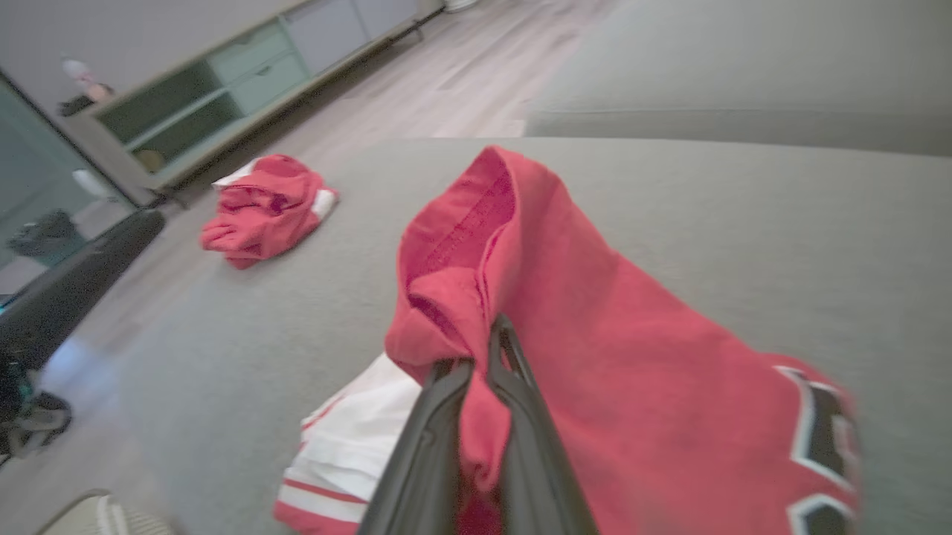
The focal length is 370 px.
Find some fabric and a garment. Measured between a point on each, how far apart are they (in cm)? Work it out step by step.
Fabric: pixel (276, 201), depth ~ 39.7 cm
Garment: pixel (705, 424), depth ~ 14.9 cm
Difference in the image plane ~ 35.1 cm
Depth difference = 39.7 - 14.9 = 24.8 cm
Distance = sqrt(difference in the image plane**2 + depth difference**2) = sqrt(35.1**2 + 24.8**2) = 43.0 cm
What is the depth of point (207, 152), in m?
1.74
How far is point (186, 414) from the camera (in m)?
0.31
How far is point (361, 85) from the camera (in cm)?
227.0
